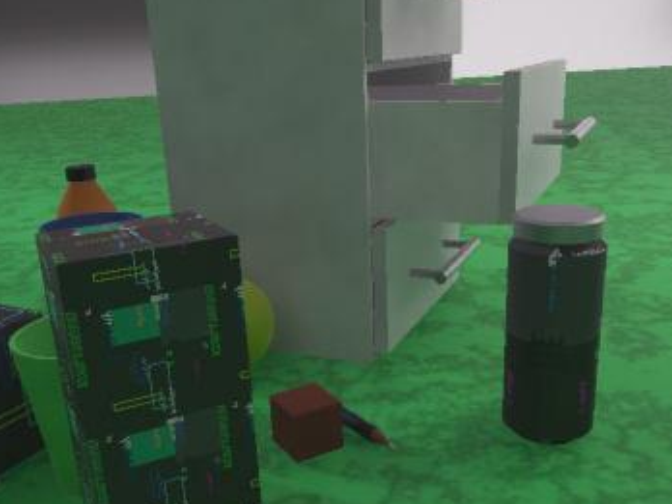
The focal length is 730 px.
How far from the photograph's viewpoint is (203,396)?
32.0 cm

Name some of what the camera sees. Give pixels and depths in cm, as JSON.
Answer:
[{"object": "block", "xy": [306, 421], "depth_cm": 46.0}, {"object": "jar", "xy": [553, 321], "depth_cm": 44.6}]

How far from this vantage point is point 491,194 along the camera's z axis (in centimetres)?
54.1

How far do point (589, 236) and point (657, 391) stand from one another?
179 millimetres

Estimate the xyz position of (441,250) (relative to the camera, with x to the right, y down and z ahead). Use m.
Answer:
(0.105, -0.002, 0.732)

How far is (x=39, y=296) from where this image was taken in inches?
32.53

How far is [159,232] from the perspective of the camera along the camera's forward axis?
32.1 centimetres

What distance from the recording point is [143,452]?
31.1 centimetres

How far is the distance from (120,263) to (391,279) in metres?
0.339

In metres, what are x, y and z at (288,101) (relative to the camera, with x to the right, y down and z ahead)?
(-0.037, -0.117, 0.577)

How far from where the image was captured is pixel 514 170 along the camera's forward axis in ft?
1.731

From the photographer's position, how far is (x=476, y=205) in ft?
1.797

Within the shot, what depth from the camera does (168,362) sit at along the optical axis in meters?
0.308

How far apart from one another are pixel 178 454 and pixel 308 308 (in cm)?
30.7

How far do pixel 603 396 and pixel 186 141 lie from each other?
394mm
